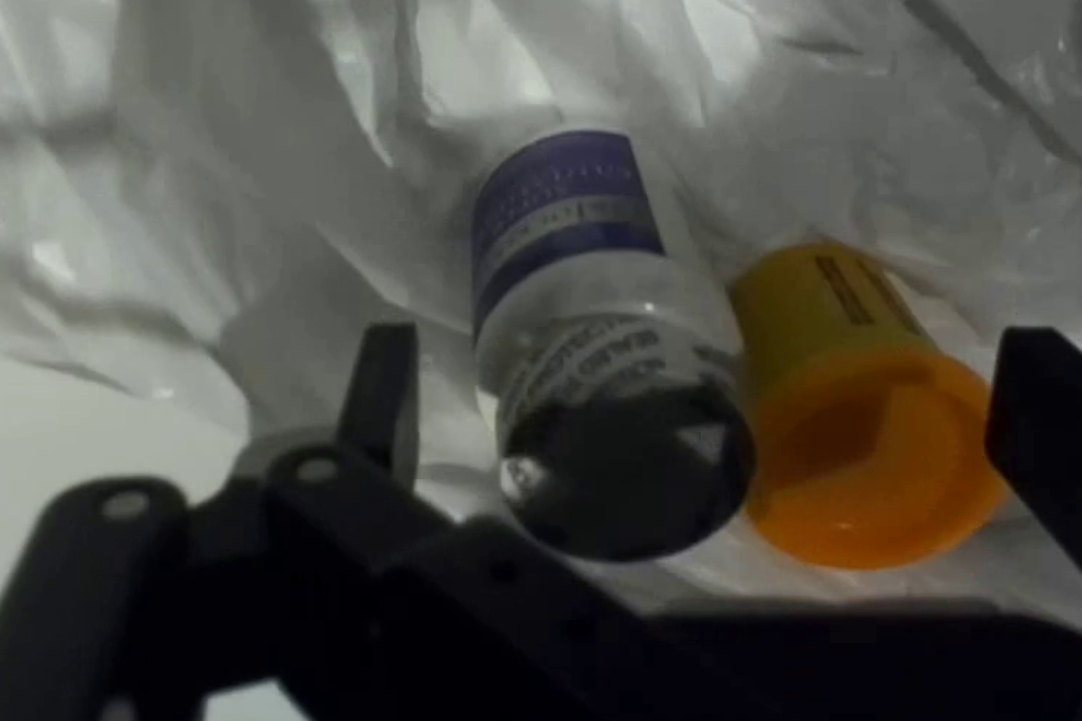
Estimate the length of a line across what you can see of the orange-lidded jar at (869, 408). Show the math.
Actual span ≈ 6.4 cm
Edge pixels: (859, 253), (880, 569)
Span in the image = √((880 − 859)² + (569 − 253)²) = 317 px
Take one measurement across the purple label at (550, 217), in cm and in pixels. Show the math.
Actual span ≈ 3.4 cm
Edge pixels: (472, 252), (641, 178)
Span in the image = √((641 − 472)² + (252 − 178)²) = 184 px
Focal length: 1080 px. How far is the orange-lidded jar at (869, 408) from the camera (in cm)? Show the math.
Distance = focal length × actual span ÷ span in the image = 1080 × 6.4 ÷ 317 = 21.8 cm
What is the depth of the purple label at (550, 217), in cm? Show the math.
Distance = focal length × actual span ÷ span in the image = 1080 × 3.4 ÷ 184 = 20.0 cm
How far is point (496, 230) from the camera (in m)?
0.201
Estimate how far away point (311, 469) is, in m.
0.114
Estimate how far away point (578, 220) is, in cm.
18.5
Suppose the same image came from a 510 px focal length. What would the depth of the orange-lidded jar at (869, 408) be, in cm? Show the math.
Distance = focal length × actual span ÷ span in the image = 510 × 6.4 ÷ 317 = 10.3 cm
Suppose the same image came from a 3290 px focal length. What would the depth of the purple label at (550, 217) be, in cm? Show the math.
Distance = focal length × actual span ÷ span in the image = 3290 × 3.4 ÷ 184 = 60.8 cm
